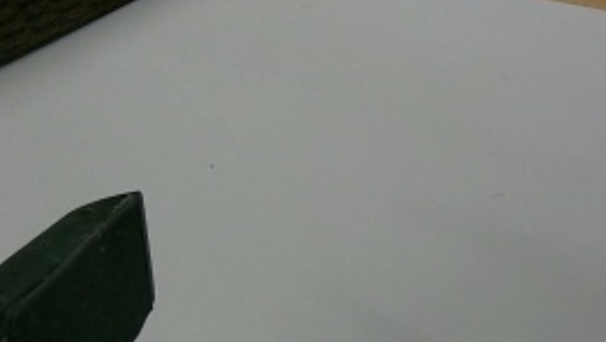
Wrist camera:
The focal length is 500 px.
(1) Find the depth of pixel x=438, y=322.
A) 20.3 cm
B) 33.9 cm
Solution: A)
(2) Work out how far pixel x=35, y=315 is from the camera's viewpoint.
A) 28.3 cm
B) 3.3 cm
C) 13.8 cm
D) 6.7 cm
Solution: D)
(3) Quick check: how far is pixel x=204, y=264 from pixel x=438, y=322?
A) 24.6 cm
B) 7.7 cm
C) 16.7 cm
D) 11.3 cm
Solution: D)
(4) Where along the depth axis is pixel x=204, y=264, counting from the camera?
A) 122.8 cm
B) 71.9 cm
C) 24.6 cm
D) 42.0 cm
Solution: C)
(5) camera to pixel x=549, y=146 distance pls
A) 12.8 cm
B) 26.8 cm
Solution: B)
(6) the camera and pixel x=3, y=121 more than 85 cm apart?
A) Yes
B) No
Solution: B)
